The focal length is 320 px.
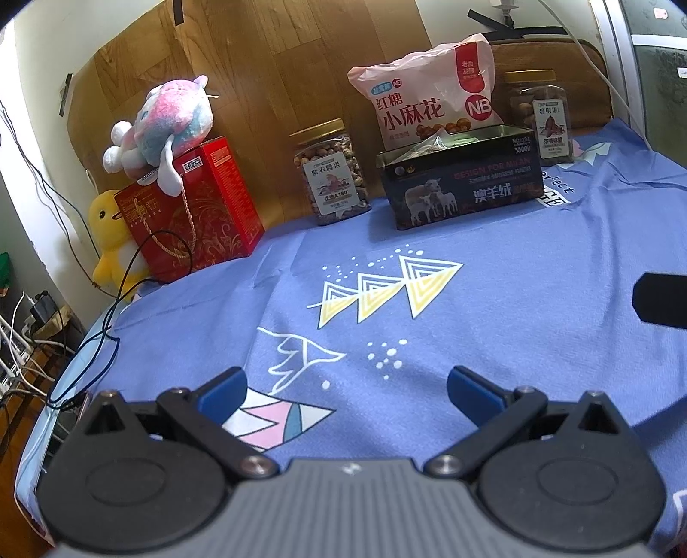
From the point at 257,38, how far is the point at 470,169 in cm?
41.9

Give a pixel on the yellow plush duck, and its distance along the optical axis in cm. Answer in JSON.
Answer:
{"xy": [107, 241], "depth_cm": 45.7}

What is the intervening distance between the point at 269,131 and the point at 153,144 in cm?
20.9

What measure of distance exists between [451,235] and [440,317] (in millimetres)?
122

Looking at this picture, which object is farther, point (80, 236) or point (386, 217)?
point (80, 236)

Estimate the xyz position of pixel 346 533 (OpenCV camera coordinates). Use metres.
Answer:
(-0.001, 0.039, 0.042)

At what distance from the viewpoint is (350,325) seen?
26.6 centimetres

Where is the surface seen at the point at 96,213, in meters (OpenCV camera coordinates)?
(-0.471, -0.150, 0.438)

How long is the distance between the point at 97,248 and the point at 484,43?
915 millimetres

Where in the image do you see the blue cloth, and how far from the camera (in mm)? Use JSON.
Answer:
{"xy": [494, 275], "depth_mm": 255}

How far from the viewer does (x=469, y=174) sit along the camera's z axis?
33.8 centimetres

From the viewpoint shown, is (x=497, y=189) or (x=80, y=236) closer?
(x=497, y=189)

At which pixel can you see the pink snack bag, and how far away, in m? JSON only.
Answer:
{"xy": [430, 99], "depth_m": 0.405}

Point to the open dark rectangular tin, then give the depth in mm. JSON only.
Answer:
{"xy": [462, 185], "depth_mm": 346}

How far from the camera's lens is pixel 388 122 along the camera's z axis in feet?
1.472

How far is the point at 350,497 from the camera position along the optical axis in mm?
51

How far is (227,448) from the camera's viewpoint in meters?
0.064

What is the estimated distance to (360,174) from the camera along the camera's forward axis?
468 mm

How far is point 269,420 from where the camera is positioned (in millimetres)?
207

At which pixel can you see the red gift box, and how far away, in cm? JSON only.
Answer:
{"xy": [193, 210], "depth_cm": 44.4}

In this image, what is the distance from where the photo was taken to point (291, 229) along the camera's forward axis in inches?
20.75

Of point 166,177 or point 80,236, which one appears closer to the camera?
point 166,177
